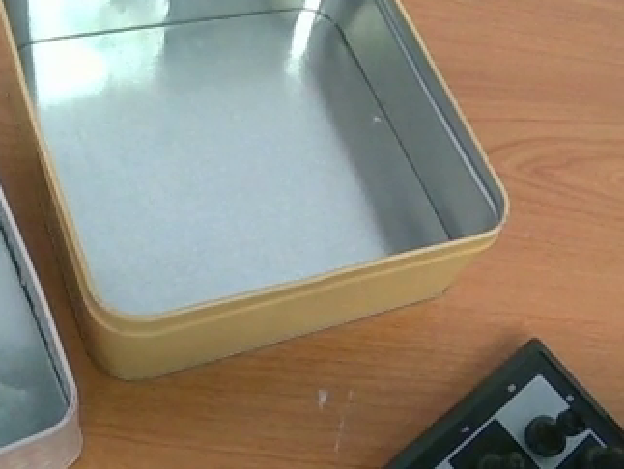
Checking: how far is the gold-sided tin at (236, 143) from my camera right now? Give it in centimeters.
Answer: 37.8
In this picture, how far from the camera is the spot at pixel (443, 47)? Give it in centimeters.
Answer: 45.7
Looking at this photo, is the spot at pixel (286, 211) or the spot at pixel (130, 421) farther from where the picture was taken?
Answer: spot at pixel (286, 211)
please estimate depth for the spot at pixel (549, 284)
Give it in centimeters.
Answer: 38.7
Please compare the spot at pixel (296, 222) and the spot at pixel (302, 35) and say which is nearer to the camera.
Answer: spot at pixel (296, 222)
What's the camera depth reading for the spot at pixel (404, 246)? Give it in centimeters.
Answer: 37.2
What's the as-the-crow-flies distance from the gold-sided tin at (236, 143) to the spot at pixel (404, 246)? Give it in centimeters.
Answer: 9.6
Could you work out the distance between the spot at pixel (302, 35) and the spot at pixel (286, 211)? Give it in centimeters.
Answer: 11.7
